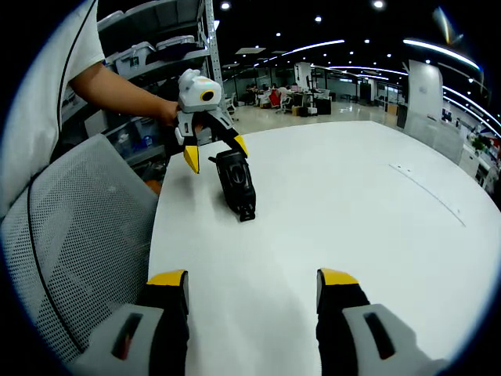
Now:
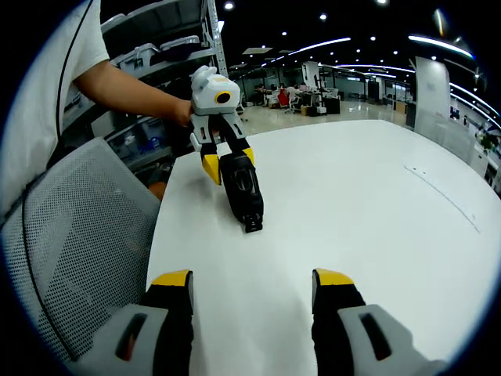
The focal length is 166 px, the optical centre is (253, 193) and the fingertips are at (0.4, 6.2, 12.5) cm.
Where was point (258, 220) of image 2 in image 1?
[251, 210]
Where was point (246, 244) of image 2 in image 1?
[240, 232]
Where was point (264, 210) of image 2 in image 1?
[256, 201]
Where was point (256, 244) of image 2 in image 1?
[250, 231]
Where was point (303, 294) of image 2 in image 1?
[297, 288]
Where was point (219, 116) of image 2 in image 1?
[205, 112]
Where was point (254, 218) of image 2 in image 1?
[247, 209]
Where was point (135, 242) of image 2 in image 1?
[135, 236]
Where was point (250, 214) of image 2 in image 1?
[244, 205]
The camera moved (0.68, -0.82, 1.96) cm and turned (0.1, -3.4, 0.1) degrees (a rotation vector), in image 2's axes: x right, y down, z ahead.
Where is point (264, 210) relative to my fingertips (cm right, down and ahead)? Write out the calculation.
Same point in image 1: (256, 201)
Lens distortion: small
With the camera's turn undone = (256, 201) rotated by (-0.1, 3.4, -0.1) degrees = (266, 201)
Shift in y = 201 - 210 = -9 px, too small to triangulate
Depth: about 25.5 cm
Right of the camera = (x - centre x) * depth / focal length = (264 - 253) * 25.5 / 166 = 1.7 cm
Down from the camera = (y - centre y) * depth / focal length = (210 - 193) * 25.5 / 166 = 2.6 cm
Offset = (right, down, depth) - fingertips = (1.7, 2.6, 25.5) - (0.4, 6.2, 12.5) = (1.3, -3.6, 13.0) cm
Between the fingers? no
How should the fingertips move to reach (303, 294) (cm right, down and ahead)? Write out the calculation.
Same point in image 1: (297, 288)
Lens distortion: too large to triangulate
Depth: about 14.0 cm
Right of the camera: about 5.1 cm
Down from the camera: about 10.2 cm
Offset = (right, down, depth) - fingertips = (5.1, 10.2, 14.0) - (0.4, 6.2, 12.5) = (4.7, 4.0, 1.5) cm
Between the fingers? no
